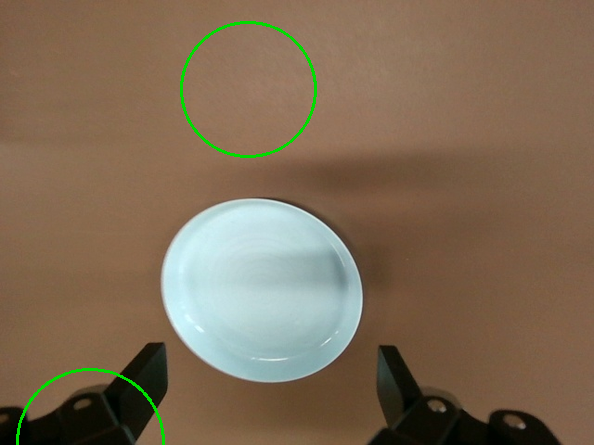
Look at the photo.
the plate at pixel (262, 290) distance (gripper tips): 0.178 metres
